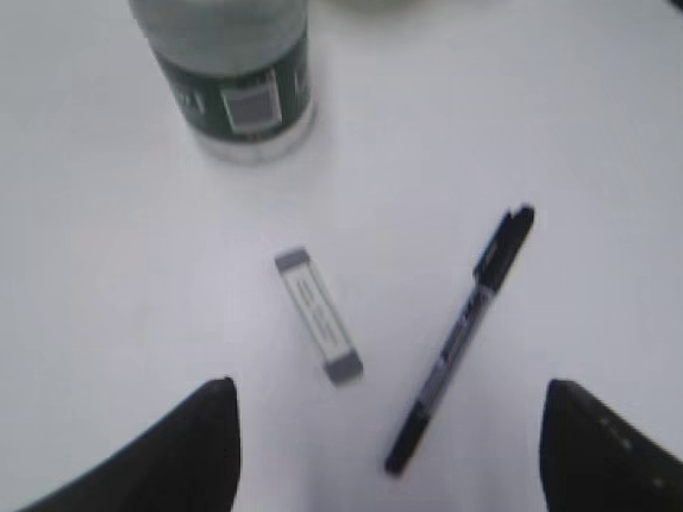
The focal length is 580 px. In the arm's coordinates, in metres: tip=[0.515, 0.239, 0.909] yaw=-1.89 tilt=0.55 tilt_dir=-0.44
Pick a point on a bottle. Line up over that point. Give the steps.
Bottle: at (231, 56)
Going straight down, the gripper lands at: (357, 393)
Gap right in the picture ≈ -0.048 m
Gap up in the picture ≈ 0.114 m
Picture right, in the arm's axes = (cos(yaw), sin(yaw)) = (cos(-1.89), sin(-1.89)) = (-0.314, -0.949)
Picture up, in the arm's axes = (-sin(yaw), cos(yaw)) = (0.949, -0.314)
Move = gap right × picture right + gap up × picture up = -0.048 × (-0.314, -0.949) + 0.114 × (0.949, -0.314) = (0.123, 0.010) m
Goal = tip + move = (0.515, 0.239) + (0.123, 0.010) = (0.638, 0.249) m
Distance to move = √(0.123² + 0.010²) = 0.123 m
Already lined up (within 0.02 m)? 0.123 ≥ 0.02, so no
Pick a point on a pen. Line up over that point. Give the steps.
Pen: at (496, 261)
Going straight down, the gripper lands at: (357, 393)
Gap right in the picture ≈ 0.061 m
Gap up in the picture ≈ 0.059 m
Picture right, in the arm's axes = (cos(yaw), sin(yaw)) = (cos(-1.89), sin(-1.89)) = (-0.314, -0.949)
Picture up, in the arm's axes = (-sin(yaw), cos(yaw)) = (0.949, -0.314)
Move = gap right × picture right + gap up × picture up = 0.061 × (-0.314, -0.949) + 0.059 × (0.949, -0.314) = (0.037, -0.076) m
Goal = tip + move = (0.515, 0.239) + (0.037, -0.076) = (0.552, 0.163) m
Distance to move = √(0.037² + (-0.076)²) = 0.085 m
Already lined up (within 0.02 m)? 0.085 ≥ 0.02, so no
